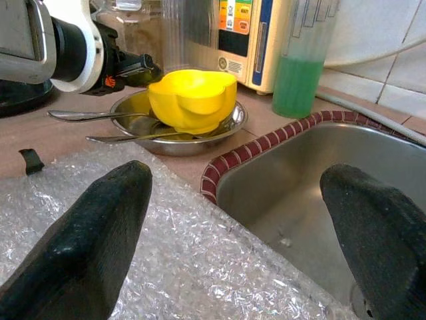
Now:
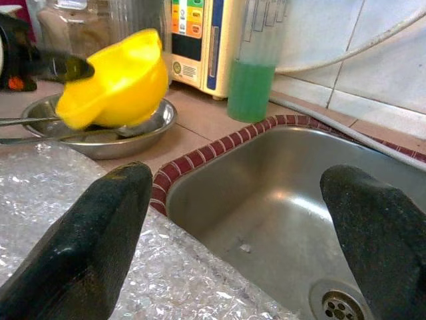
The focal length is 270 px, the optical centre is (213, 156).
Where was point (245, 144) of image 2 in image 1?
[290, 140]
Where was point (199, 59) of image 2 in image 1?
[245, 55]
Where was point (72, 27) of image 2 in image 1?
[128, 27]
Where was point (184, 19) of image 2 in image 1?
[232, 15]
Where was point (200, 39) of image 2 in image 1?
[247, 35]
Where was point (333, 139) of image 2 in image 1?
[382, 137]
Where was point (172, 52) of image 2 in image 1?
[219, 48]
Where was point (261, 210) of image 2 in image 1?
[303, 205]
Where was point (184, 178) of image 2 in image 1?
[232, 172]
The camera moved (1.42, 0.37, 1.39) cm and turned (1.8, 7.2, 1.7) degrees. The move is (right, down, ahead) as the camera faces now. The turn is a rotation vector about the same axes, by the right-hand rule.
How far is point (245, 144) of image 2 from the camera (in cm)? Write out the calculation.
In image 1: (290, 140)
Lens distortion: small
Without the rotation = (290, 140) rotated by (-1.8, -7.2, -1.7) degrees = (254, 147)
Disparity in x = 254 - 245 = 9 px, too small to triangulate
Estimated depth ≈ 36.8 cm
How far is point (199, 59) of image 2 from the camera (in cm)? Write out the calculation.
In image 1: (245, 55)
Lens distortion: small
Without the rotation = (245, 55) rotated by (-1.8, -7.2, -1.7) degrees = (208, 65)
Disparity in x = 208 - 199 = 9 px, too small to triangulate
Estimated depth ≈ 41.1 cm
